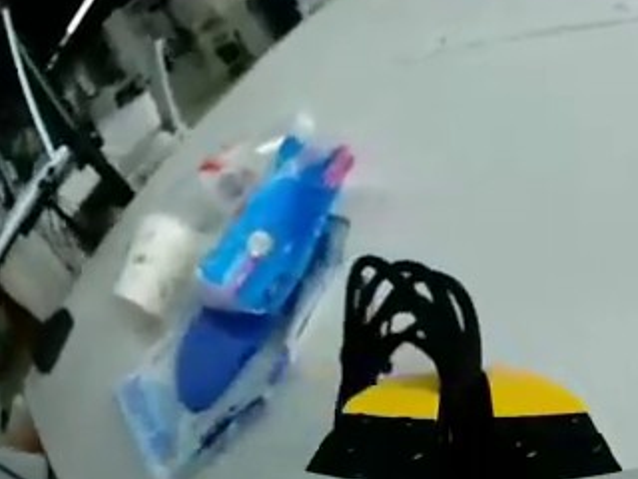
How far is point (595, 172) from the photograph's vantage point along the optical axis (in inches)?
7.60

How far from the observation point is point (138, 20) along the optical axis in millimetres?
4105

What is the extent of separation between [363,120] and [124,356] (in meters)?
0.322

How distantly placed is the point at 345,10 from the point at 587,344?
0.838 meters

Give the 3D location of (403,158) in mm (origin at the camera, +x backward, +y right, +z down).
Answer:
(-307, 63, -60)

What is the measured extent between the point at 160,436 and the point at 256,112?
1.522 ft

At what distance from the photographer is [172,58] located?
4180 millimetres

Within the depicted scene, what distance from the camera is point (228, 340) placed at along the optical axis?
0.886 ft

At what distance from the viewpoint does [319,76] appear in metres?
0.552

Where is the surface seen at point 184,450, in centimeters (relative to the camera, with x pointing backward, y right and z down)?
(-23.2, -9.2, 12.9)

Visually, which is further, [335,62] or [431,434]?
[335,62]

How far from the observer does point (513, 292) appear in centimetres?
18.3

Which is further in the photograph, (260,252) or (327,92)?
(327,92)

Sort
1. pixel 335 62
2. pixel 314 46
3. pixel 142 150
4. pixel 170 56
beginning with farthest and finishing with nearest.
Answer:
pixel 170 56 → pixel 142 150 → pixel 314 46 → pixel 335 62

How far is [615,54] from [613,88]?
51mm

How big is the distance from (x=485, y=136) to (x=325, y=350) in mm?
177

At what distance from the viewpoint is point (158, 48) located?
141.9 cm

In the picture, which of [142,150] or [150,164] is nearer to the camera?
[150,164]

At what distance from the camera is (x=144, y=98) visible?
6.213ft

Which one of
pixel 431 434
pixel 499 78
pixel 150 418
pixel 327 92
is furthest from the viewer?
pixel 327 92

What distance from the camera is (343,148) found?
285 mm

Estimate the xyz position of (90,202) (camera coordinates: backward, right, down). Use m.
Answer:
(-1.788, -1.100, -0.126)

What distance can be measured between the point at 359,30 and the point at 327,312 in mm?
528
